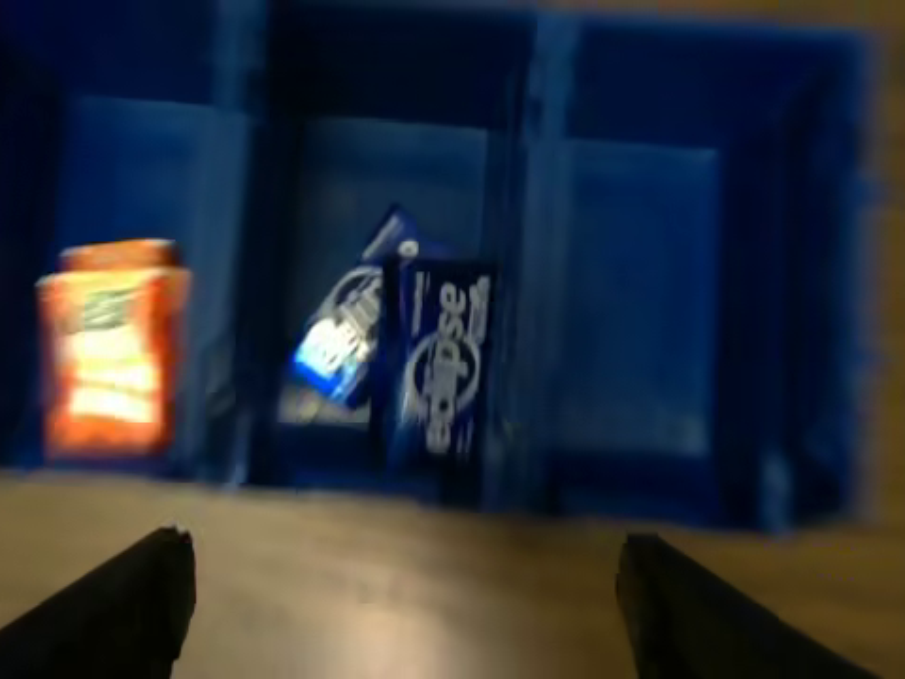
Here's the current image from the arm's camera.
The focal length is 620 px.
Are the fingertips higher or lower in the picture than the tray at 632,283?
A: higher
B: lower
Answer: B
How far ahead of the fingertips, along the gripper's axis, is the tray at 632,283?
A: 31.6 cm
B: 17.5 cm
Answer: B
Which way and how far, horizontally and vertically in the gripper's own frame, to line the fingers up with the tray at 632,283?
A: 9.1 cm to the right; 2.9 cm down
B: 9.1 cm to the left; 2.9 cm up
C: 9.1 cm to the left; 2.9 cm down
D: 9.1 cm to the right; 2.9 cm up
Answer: A
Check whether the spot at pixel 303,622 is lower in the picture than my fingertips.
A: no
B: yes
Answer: B
